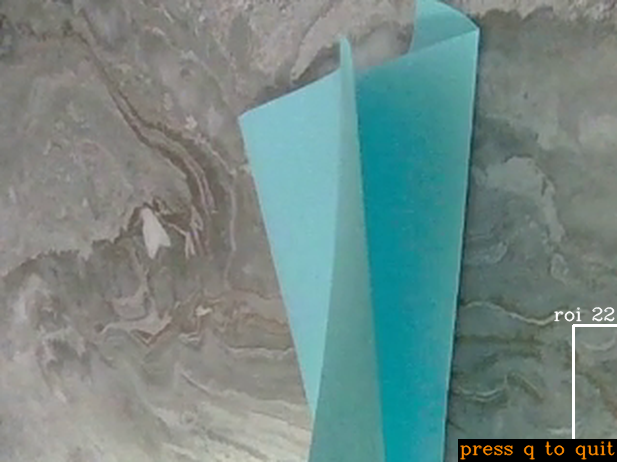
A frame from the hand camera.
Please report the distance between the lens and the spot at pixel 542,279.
13.7 cm

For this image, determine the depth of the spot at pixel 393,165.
15.5 cm

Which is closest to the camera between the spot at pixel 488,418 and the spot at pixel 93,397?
the spot at pixel 488,418

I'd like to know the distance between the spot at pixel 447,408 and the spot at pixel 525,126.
6.7 cm

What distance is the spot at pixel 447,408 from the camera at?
16.6 cm

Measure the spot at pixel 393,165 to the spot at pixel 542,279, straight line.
3.8 cm

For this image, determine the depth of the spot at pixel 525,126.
13.2 cm

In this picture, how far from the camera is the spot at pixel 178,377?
28.4 cm

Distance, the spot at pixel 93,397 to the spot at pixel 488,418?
26.8 cm

